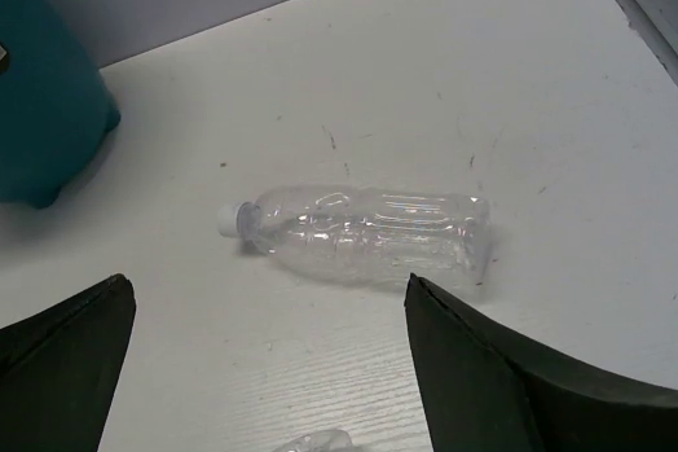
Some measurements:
Holding the gripper in place, does the bottle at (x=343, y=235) have to shift left to align with it horizontally?
yes

Relative to the white cap at (x=228, y=215), is the gripper on the right?
yes

